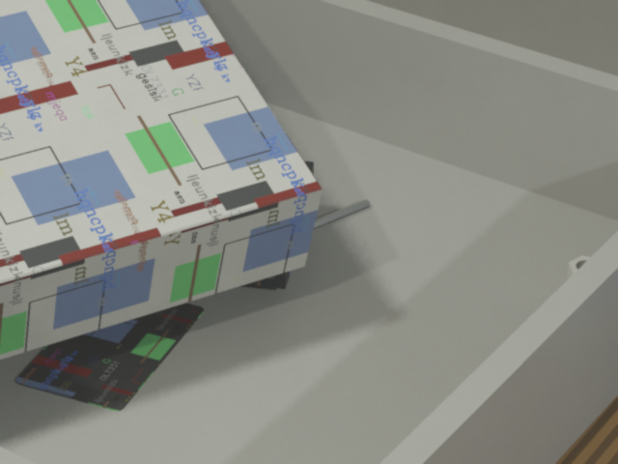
Q1. For this image, determine the depth of the card at x=110, y=358. Use centimeters. Roughly is fine.
A1. 99 centimeters

Q2. Along the viewing direction, how far away is the surface at x=378, y=198? Use centimeters. Roughly is fine.
A2. 111 centimeters

Q3. Estimate how far from the lens the surface at x=188, y=72 is. Use centimeters. Roughly is fine.
A3. 100 centimeters

Q4. Please estimate how far the surface at x=236, y=39 lies from the card at x=110, y=358. Use centimeters. Roughly is fine.
A4. 25 centimeters

Q5. Under 200 centimeters from the camera, the surface at x=227, y=391? Return a boolean.
A5. true

Q6. Tell me how far into the scene the surface at x=314, y=172 sits, measured from the camera. Use centimeters. Roughly is fine.
A6. 113 centimeters

